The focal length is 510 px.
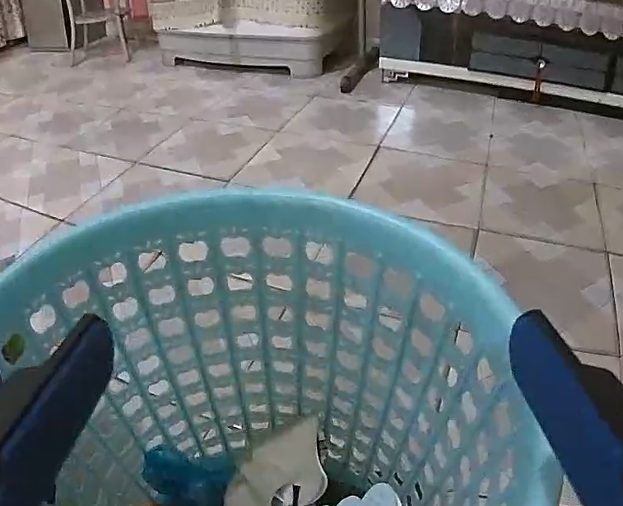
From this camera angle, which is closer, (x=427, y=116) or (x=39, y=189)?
(x=39, y=189)

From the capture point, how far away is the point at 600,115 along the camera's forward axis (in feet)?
5.163

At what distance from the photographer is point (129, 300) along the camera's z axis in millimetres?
275

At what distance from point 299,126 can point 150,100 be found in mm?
602

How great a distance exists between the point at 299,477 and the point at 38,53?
278.7cm

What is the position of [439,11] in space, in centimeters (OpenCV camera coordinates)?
(45.4, -83.0, 159.2)

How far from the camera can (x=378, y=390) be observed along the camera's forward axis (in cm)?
29.9

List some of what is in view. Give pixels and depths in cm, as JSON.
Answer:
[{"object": "basket", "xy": [224, 253], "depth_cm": 28.1}]

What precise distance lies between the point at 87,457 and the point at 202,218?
6.51 inches

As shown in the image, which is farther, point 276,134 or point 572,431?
point 276,134

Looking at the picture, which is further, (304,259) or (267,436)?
(267,436)

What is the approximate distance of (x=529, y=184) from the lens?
122.6cm

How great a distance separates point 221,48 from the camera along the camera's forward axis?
6.063ft

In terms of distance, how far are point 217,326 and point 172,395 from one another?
0.211 ft

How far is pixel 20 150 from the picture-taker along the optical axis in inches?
56.20

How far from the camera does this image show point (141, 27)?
7.546 ft

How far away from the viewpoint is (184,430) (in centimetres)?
34.4

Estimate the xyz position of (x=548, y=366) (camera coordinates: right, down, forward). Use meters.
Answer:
(0.047, 0.024, 0.092)
